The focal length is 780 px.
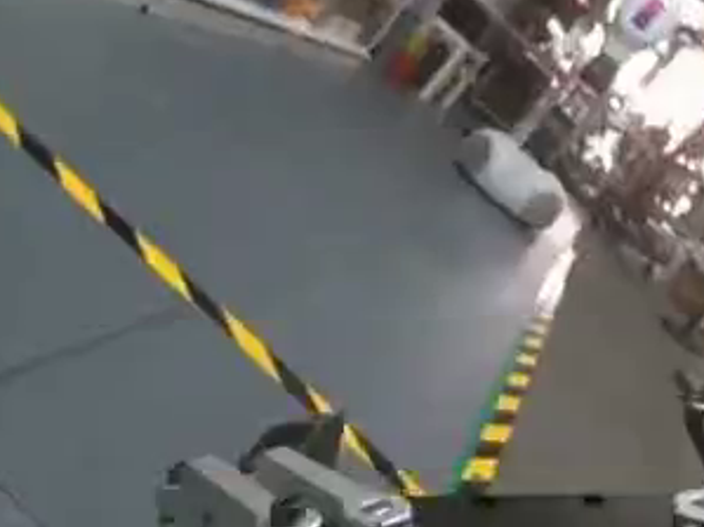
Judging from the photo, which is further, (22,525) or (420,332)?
(420,332)

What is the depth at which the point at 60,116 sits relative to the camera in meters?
1.53

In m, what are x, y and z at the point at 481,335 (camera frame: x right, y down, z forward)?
(0.353, 0.193, 2.086)

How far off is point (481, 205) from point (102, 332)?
2.85 meters

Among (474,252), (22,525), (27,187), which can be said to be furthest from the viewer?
(474,252)

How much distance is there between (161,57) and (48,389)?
154.8cm

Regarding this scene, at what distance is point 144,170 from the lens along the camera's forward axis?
1.57m

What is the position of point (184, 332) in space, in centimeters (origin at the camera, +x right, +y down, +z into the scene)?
(-23.6, 10.0, 119.4)

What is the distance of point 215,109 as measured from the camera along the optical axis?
2.21 meters

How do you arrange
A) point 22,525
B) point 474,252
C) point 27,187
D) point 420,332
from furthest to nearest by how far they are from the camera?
point 474,252 > point 420,332 > point 27,187 > point 22,525

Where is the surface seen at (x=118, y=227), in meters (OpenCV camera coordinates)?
(-0.366, -0.060, 1.333)

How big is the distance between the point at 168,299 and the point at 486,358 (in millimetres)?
969

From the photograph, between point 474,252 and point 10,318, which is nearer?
point 10,318

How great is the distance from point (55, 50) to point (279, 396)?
101.6cm

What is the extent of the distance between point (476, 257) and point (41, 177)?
5.955 feet

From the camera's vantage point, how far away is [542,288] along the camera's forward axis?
10.394 feet

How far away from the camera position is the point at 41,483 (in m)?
0.82

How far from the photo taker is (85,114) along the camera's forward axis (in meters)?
1.61

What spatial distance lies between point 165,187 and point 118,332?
0.53 meters

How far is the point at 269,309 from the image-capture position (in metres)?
1.43

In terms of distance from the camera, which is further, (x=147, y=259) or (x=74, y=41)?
(x=74, y=41)

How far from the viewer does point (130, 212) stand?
4.579 feet

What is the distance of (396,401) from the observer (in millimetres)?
1439
